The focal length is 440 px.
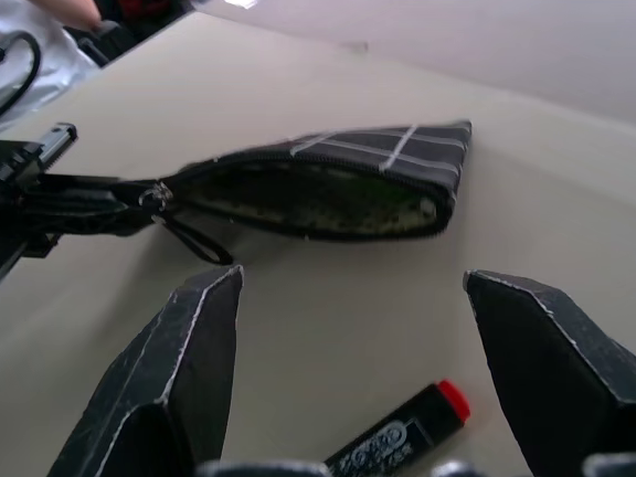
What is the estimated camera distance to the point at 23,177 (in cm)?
22.5

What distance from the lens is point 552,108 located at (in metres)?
0.222

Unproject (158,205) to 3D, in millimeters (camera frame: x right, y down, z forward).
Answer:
(-80, -16, 217)

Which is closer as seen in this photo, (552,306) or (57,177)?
(552,306)

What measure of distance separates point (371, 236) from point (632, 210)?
0.110 meters

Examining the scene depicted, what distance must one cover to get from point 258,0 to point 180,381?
0.529 meters

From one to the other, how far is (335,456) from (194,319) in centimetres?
11.3

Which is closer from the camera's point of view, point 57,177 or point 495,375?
point 495,375

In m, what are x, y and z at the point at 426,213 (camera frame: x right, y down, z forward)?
(0.049, -0.011, 0.194)

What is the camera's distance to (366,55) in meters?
0.322

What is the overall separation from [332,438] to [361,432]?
1.2cm

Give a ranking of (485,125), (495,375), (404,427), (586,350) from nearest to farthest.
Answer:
(586,350), (495,375), (404,427), (485,125)

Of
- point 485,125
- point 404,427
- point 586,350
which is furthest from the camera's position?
point 485,125

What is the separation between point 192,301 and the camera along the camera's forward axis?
0.075m

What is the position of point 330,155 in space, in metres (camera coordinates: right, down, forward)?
(0.006, -0.038, 0.196)

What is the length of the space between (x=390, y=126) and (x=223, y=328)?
207 mm

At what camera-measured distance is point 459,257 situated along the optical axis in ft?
0.638

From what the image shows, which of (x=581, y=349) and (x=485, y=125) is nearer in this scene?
(x=581, y=349)

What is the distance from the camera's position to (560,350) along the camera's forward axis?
0.216ft

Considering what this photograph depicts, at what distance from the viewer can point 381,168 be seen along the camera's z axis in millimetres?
186

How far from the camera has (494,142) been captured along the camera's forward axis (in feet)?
0.732

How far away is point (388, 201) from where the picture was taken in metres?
0.202

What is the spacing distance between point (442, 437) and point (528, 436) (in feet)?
0.262
